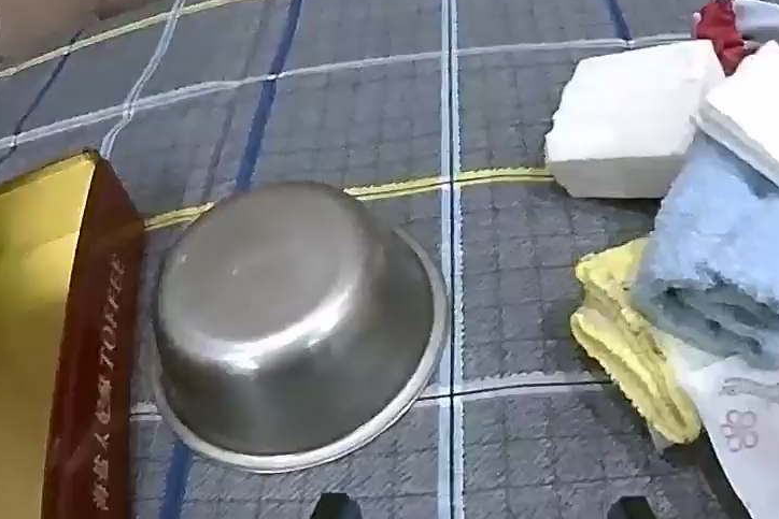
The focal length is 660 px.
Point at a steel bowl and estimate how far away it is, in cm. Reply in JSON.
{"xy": [298, 315], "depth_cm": 21.2}
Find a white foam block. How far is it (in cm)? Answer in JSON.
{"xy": [770, 112], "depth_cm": 19.9}
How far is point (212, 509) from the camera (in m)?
0.215
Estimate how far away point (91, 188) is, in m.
0.248
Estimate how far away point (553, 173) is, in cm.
27.6
